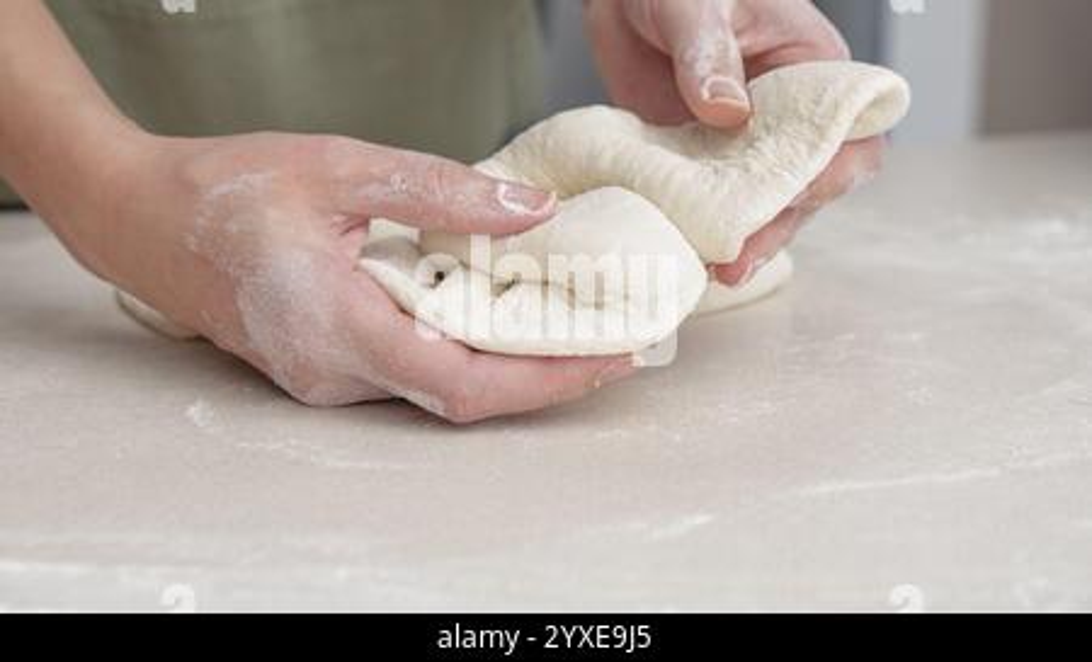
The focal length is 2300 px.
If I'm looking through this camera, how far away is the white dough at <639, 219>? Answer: 66.8 centimeters
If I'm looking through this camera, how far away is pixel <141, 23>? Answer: 87.8 centimeters
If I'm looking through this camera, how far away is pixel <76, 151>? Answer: 70.3 centimeters
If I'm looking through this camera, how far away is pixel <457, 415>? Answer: 66.1 centimeters
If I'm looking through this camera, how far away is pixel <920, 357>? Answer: 72.2 centimeters
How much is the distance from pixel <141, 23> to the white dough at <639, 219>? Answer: 29.0 centimeters
